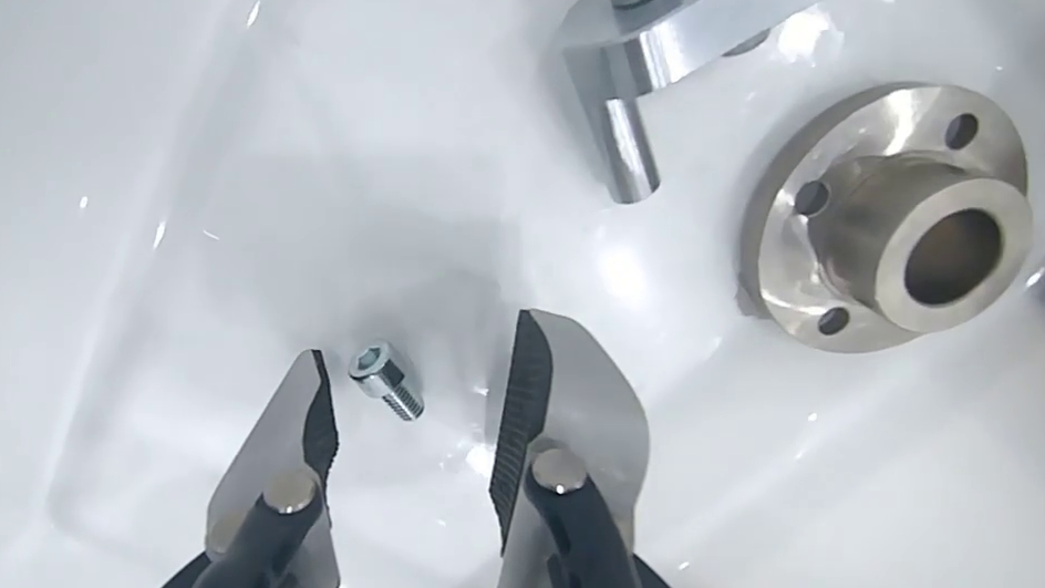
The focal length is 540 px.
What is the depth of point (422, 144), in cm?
10.9
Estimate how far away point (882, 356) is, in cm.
13.4
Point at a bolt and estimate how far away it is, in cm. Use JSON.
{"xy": [384, 377], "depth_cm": 12.6}
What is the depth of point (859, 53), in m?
0.10
